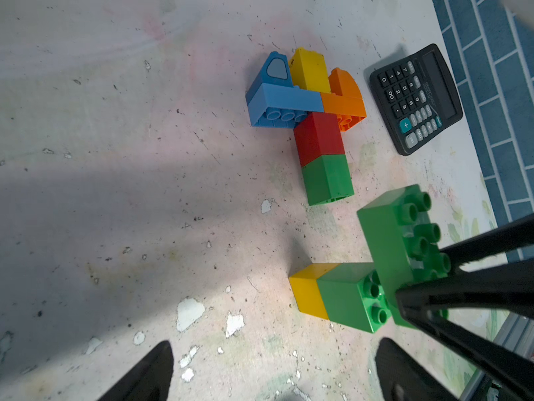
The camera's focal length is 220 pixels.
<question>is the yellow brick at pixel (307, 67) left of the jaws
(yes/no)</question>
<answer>no</answer>
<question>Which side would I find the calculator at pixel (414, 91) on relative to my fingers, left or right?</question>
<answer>right</answer>
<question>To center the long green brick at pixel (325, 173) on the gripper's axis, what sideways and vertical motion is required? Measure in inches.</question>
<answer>right: 1.8 inches, up: 1.1 inches</answer>
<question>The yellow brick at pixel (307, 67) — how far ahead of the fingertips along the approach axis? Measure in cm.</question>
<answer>18.2 centimeters</answer>
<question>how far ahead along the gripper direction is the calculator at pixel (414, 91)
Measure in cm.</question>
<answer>30.8 centimeters</answer>
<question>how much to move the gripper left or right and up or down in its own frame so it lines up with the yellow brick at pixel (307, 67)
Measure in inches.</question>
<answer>right: 1.2 inches, up: 4.3 inches</answer>
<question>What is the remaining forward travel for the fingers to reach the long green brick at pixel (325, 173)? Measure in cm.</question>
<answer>13.3 centimeters</answer>
